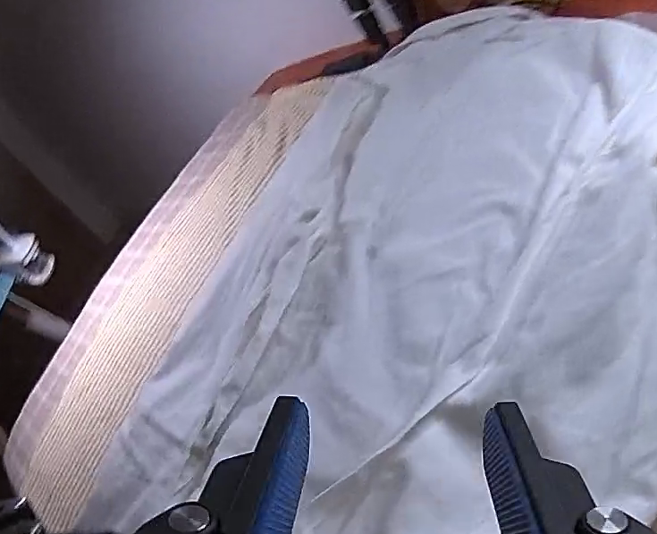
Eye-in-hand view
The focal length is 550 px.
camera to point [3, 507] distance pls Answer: about 234 millimeters
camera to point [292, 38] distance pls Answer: about 717 millimeters
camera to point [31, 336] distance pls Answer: about 962 millimeters
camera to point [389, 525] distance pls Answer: about 218 millimeters
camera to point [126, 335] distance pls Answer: about 497 millimeters
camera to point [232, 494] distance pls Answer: about 89 millimeters
